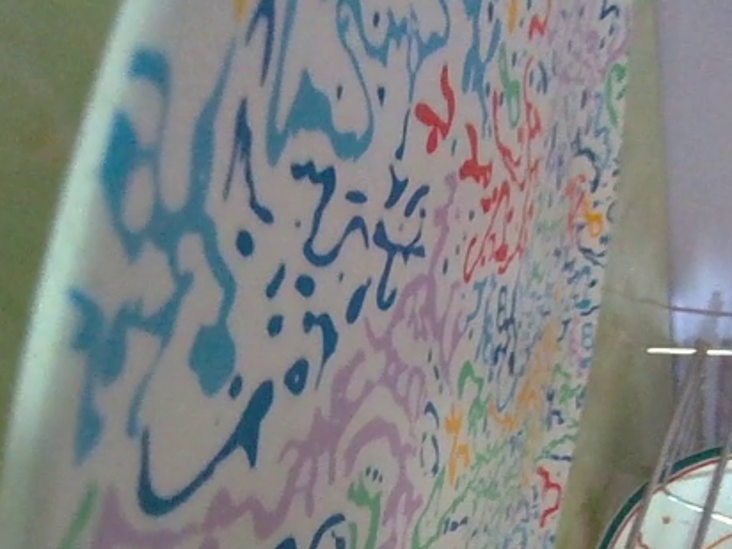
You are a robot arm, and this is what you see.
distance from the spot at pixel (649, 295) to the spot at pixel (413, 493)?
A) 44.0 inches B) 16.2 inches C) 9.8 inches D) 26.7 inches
C
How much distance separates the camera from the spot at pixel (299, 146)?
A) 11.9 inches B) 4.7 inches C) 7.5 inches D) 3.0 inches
D
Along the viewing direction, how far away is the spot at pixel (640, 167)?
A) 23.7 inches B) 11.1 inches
B
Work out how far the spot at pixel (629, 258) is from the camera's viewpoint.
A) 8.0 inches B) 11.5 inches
B
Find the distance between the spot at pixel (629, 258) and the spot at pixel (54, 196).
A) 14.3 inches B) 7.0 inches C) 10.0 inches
C
